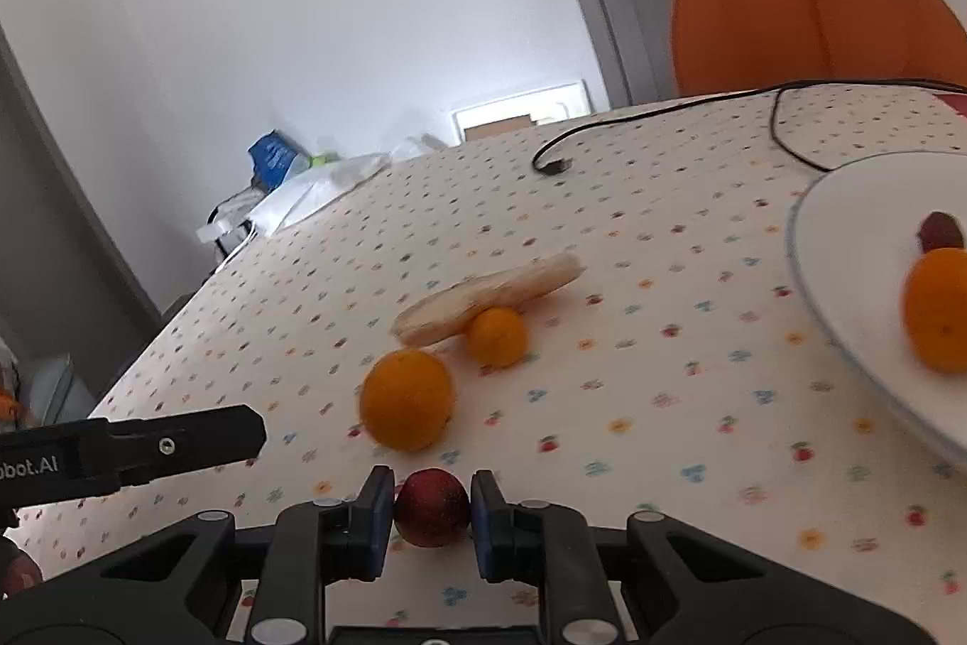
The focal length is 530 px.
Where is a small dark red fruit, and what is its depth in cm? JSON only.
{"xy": [431, 506], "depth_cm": 12.3}
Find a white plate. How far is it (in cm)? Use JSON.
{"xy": [845, 283], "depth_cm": 14.7}
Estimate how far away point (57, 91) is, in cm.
195.5
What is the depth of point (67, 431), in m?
0.11
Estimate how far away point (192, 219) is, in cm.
232.3
